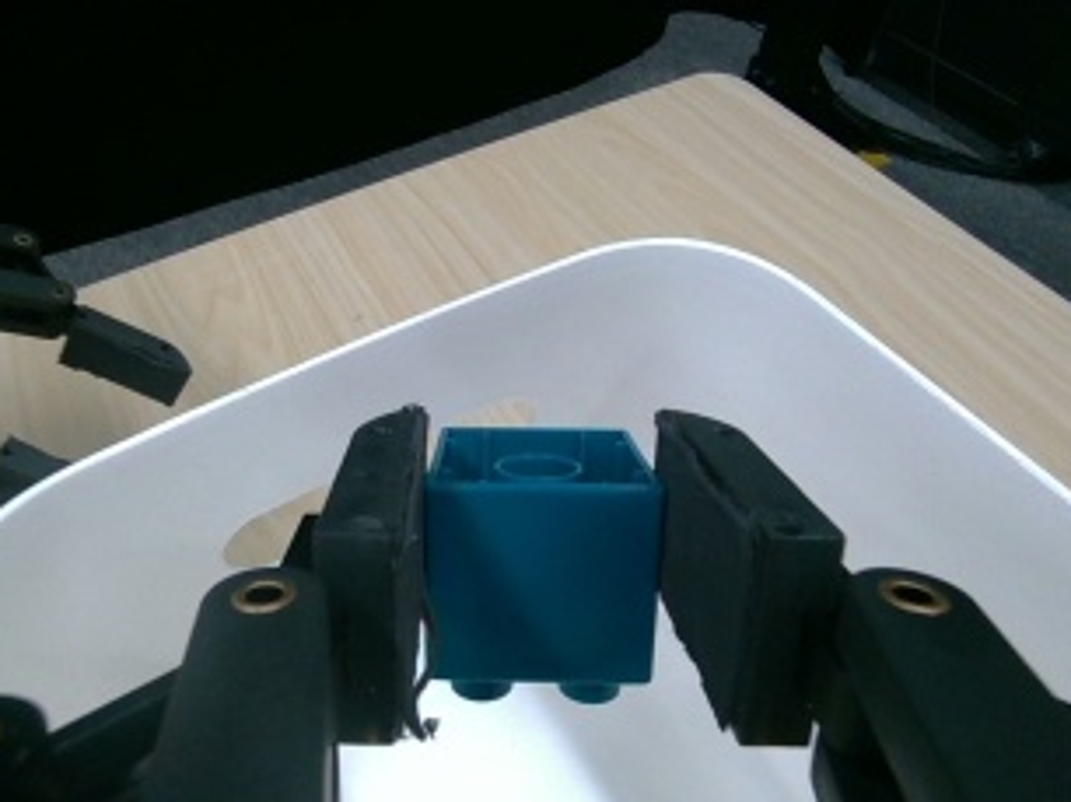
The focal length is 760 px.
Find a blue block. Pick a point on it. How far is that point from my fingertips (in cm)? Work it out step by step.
Where the fingertips would meet: pixel (535, 464), depth ≈ 11.2 cm
Blue block: pixel (540, 495), depth ≈ 9.3 cm
Ahead = object depth - fingertip depth = 9.3 - 11.2 = -1.9 cm
Right of the fingertips ≈ -0.1 cm
Down from the fingertips ≈ 0.3 cm
Distance = √(ahead² + right² + down²) = √((-1.9)² + (-0.1)² + 0.3²) = 1.9 cm
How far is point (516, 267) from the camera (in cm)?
38.0
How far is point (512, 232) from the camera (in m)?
0.40
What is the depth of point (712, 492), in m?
0.08
